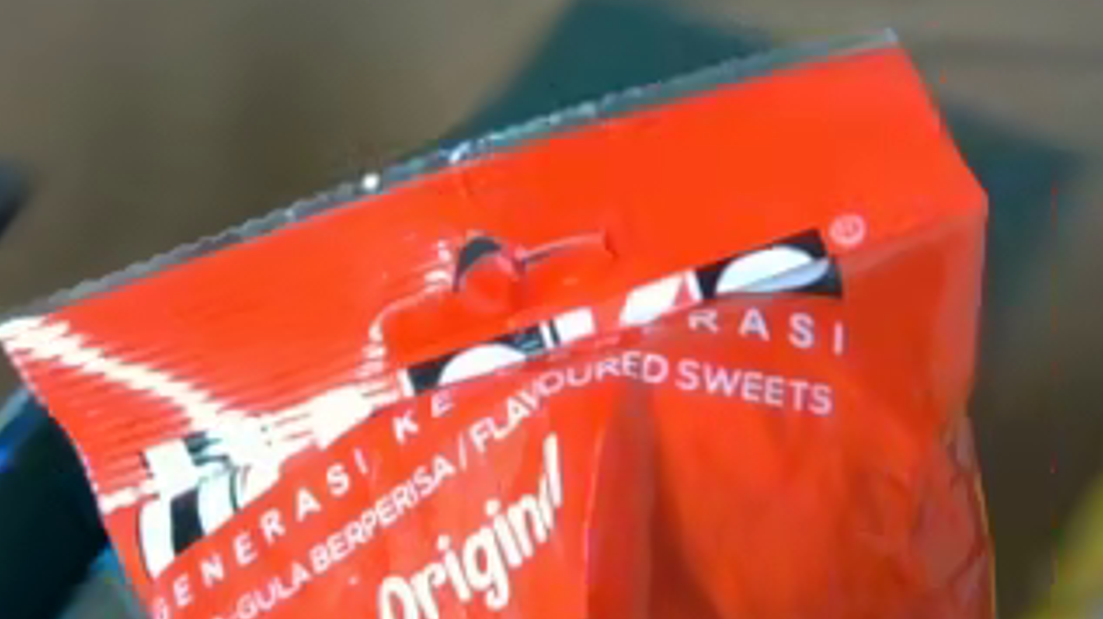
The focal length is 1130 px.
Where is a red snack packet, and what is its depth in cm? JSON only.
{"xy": [523, 408], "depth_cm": 11.3}
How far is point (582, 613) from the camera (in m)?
0.105
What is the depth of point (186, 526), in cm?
11.6
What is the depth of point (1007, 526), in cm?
32.2
